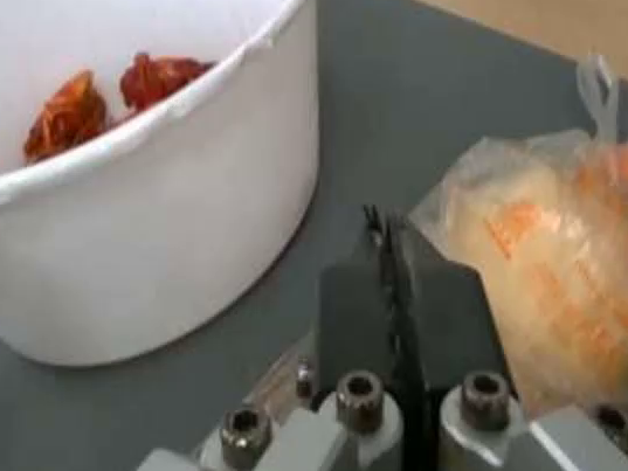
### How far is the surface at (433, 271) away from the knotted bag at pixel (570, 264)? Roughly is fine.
roughly 8 centimetres

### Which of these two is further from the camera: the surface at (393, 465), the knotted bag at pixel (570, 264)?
Farther: the knotted bag at pixel (570, 264)

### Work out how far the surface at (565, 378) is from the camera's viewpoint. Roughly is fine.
It's about 18 centimetres away.

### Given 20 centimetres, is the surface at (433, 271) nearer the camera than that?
Yes.

